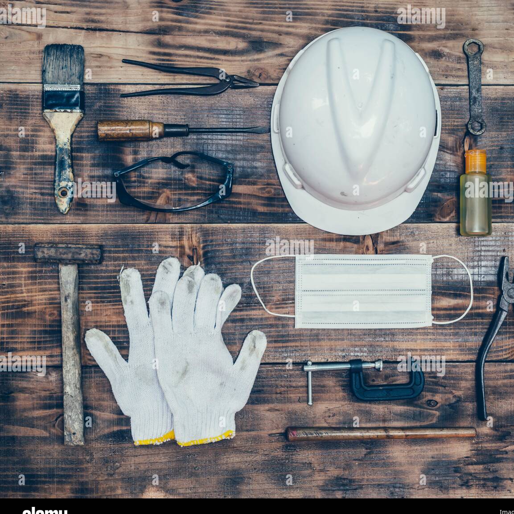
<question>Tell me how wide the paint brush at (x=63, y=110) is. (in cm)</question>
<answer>Roughly 5.3 centimeters.</answer>
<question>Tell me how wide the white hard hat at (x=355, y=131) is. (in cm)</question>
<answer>Roughly 19.9 centimeters.</answer>
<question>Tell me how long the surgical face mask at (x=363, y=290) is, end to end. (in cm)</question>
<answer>Maybe 29.0 centimeters.</answer>
